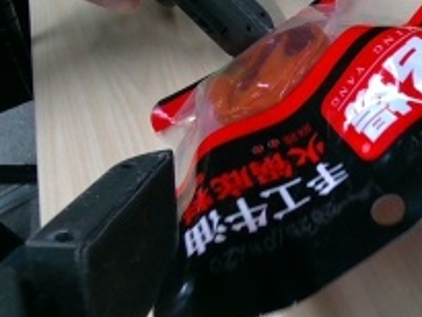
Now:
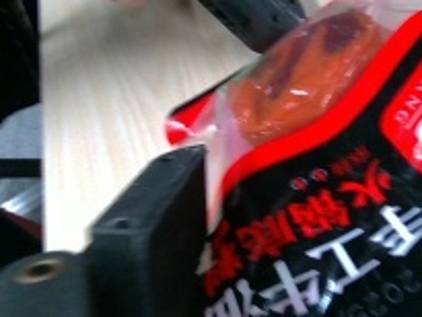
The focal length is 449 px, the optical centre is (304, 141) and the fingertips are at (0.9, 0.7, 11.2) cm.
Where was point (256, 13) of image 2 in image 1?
[233, 23]
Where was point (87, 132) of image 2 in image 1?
[78, 124]
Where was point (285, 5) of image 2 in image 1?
[257, 17]
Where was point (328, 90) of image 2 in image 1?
[284, 84]
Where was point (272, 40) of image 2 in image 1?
[245, 45]
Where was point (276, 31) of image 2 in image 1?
[249, 39]
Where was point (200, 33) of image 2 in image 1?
[182, 40]
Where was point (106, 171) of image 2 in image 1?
[96, 157]
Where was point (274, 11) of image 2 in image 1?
[248, 22]
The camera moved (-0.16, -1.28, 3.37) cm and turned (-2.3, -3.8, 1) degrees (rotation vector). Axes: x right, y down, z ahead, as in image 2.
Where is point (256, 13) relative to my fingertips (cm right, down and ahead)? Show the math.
Same point in image 1: (233, 23)
Lens distortion: small
Without the rotation = (233, 23) rotated by (2.3, 3.8, -1) degrees = (260, 6)
Shift in y = 6 − 13 = -7 px, too small to triangulate
Estimated depth ≈ 16.6 cm
Right of the camera = (x − centre x) × depth / focal length = (256 − 304) × 16.6 / 449 = -1.8 cm
Down from the camera = (y − centre y) × depth / focal length = (13 − 141) × 16.6 / 449 = -4.7 cm
From the fingertips = (right, down, depth) − fingertips = (-1.8, -4.7, 16.6) − (0.9, 0.7, 11.2) = (-2.7, -5.4, 5.4) cm
Between the fingers? no
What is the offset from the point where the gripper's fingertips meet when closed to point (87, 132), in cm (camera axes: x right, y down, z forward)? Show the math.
Same point in image 1: (78, 124)
Lens distortion: small
Without the rotation = (78, 124) rotated by (2.3, 3.8, -1) degrees = (113, 110)
Shift in x = 113 − 87 = 26 px
Pixels from centre = 113 − 304 = -191 px
Depth = (focal length × move right − pixels from centre × move ahead) / shift = (449 × (-0.16) − (-191) × 3.37) / 26 = (-71.84 − (-643.67)) / 26 = 571.83 / 26 = 22.0 cm
Right of the camera = (x − centre x) × depth / focal length = (87 − 304) × 22.0 / 449 = -10.6 cm
Down from the camera = (y − centre y) × depth / focal length = (132 − 141) × 22.0 / 449 = -0.4 cm
From the fingertips = (right, down, depth) − fingertips = (-10.6, -0.4, 22.0) − (0.9, 0.7, 11.2) = (-11.5, -1.1, 10.8) cm
Between the fingers? no
